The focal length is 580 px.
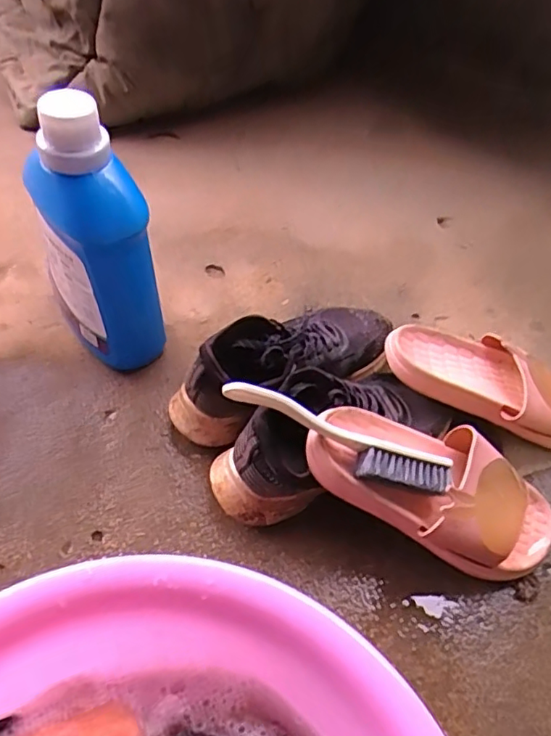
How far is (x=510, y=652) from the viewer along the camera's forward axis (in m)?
0.477

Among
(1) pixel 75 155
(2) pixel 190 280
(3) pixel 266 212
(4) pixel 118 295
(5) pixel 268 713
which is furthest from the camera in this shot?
(3) pixel 266 212

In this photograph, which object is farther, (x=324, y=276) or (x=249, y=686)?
(x=324, y=276)

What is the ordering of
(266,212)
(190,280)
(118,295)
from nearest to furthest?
(118,295) → (190,280) → (266,212)

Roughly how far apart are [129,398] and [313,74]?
0.722m

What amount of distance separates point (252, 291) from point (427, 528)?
378mm

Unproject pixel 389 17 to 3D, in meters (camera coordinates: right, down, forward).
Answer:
(0.199, -0.610, 1.008)

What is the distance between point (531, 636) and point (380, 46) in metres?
0.960

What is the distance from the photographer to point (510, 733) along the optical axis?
1.440ft

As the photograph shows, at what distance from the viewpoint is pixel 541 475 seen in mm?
587

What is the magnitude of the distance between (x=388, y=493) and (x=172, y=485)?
207 mm

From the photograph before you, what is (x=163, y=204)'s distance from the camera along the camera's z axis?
2.592ft

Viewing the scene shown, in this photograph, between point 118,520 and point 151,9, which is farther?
point 151,9

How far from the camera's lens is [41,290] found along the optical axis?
70.4 centimetres

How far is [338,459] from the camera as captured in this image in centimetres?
48.4

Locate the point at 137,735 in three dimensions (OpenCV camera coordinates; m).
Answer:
(-0.089, 0.237, 0.373)

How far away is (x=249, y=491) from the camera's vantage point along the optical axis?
20.06 inches

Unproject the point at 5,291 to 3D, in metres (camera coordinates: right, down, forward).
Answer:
(-0.329, -0.093, 0.704)

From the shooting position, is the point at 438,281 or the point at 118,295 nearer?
the point at 118,295

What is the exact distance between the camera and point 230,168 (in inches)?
35.33

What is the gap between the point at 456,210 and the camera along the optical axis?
0.889 meters

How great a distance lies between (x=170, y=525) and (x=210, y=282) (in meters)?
0.328

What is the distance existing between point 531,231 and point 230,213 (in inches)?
18.03
